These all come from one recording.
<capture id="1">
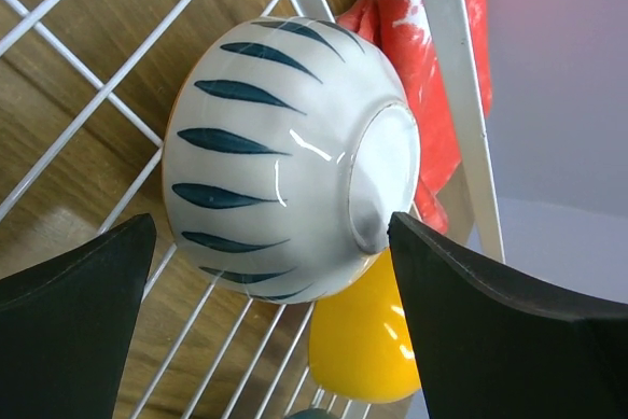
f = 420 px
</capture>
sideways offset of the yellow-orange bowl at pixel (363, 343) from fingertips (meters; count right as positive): 0.045
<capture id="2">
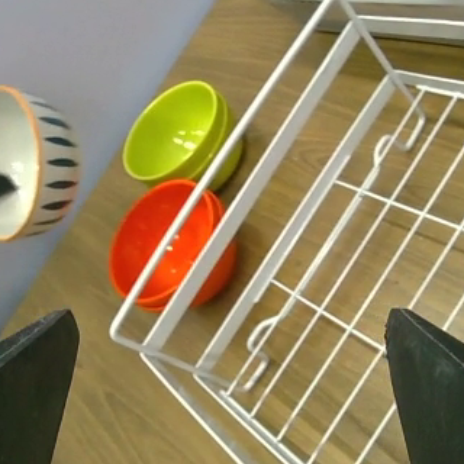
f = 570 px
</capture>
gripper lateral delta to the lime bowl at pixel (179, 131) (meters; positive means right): -0.064
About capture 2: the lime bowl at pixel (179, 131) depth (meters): 0.569
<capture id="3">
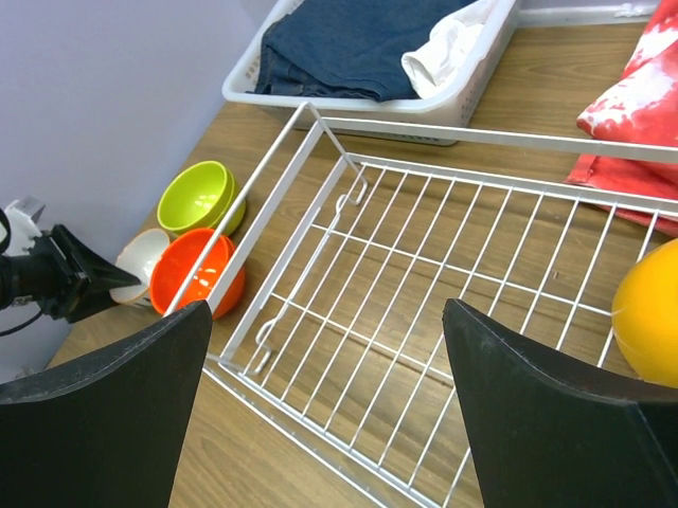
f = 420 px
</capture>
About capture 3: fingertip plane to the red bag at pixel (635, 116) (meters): 0.203
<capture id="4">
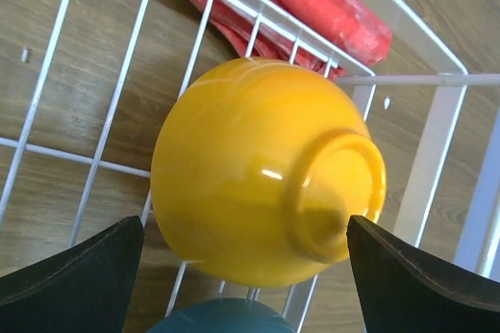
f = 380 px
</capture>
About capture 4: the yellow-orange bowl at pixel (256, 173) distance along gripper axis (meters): 0.006
